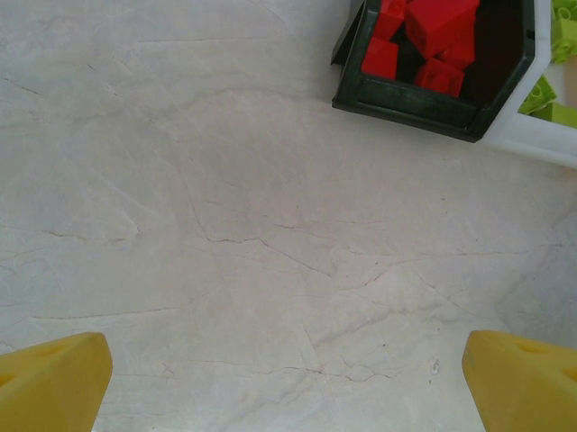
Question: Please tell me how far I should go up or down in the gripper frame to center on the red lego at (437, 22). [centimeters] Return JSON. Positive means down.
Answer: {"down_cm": -8.8}

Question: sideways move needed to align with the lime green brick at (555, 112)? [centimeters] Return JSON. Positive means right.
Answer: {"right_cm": 22.1}

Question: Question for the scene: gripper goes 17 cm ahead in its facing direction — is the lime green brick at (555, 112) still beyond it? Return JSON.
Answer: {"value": true}

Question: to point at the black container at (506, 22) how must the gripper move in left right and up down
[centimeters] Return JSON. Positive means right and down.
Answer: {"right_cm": 16.2, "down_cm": -8.8}

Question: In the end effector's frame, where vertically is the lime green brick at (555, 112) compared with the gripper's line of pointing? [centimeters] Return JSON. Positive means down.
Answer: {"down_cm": -2.4}

